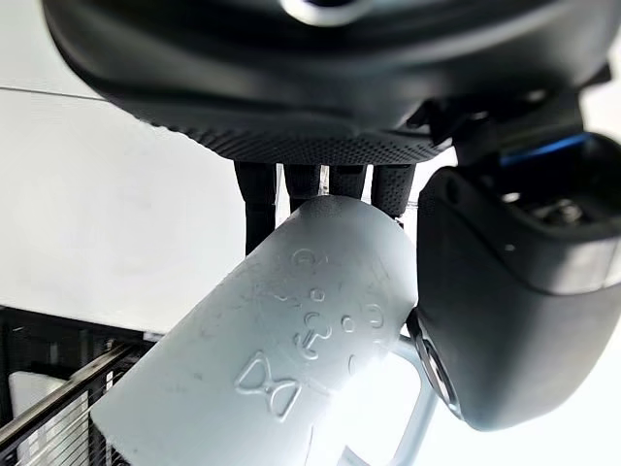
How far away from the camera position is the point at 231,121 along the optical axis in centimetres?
5.9

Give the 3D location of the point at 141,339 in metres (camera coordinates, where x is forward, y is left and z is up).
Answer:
(0.631, 0.401, -0.203)

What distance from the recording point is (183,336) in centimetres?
7.8

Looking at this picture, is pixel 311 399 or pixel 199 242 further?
pixel 199 242

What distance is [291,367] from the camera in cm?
7.3

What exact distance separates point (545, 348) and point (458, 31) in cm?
5.5

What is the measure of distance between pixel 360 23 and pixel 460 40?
0.047ft

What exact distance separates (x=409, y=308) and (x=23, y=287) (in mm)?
858

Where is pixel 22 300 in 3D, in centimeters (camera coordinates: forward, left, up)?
(62.2, 66.1, -11.9)

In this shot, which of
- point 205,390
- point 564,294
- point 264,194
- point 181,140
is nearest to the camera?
point 564,294

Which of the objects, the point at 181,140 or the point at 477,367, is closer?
the point at 477,367

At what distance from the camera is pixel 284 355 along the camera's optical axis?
0.242 ft

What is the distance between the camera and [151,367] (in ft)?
0.242

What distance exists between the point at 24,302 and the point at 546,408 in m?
0.905

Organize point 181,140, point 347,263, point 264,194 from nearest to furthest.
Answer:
point 347,263 < point 264,194 < point 181,140

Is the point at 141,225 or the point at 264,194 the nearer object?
the point at 264,194

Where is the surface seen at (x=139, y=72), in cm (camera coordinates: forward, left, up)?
(4.8, 3.1, 2.9)

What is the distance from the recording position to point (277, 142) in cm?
7.2

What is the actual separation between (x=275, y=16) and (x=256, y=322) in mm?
65

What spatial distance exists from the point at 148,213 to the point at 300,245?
582mm

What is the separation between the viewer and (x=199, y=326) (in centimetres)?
7.9

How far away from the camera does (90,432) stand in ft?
2.238

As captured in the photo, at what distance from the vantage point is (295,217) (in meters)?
0.111
